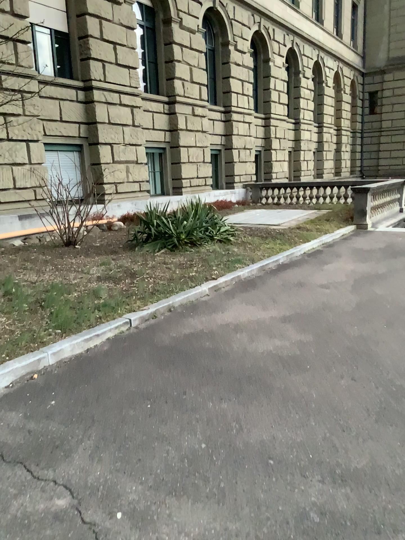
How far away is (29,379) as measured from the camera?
11.2ft

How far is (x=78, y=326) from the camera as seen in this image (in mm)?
4289

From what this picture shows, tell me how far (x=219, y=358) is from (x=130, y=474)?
152 centimetres

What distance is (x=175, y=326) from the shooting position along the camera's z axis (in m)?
4.46

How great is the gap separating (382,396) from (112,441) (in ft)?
5.98

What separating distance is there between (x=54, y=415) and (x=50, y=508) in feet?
2.76

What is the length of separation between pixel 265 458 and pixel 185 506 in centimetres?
55

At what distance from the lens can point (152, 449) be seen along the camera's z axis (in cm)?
254

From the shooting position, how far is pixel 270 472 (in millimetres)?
2338

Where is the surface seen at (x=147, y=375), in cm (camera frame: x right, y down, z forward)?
(-41, 85, 344)

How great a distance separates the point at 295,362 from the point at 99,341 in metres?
1.76

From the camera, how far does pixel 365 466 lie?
93.7 inches

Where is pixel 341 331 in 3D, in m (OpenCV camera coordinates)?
(1.33, 0.64, 4.25)

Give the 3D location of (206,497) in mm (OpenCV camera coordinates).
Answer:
(25, 1128, 2166)

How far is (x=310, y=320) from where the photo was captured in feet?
14.9

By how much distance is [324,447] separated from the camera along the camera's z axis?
254 centimetres

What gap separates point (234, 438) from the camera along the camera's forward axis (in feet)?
8.64
